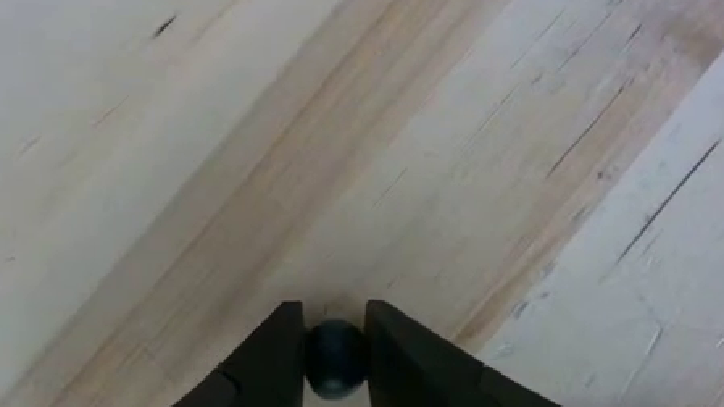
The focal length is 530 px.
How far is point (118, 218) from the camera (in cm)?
10.8
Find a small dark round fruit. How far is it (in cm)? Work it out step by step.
Pixel: (337, 343)
Endpoints: (337, 320), (337, 398)
Apparent size = 398 - 320 = 78 px
Actual size ≈ 1.5 cm
Distance from the camera = focal length × actual size / apparent size = 530 × 1.5 / 78 = 10.2 cm
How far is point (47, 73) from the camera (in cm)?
11.1
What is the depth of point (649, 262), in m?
0.110
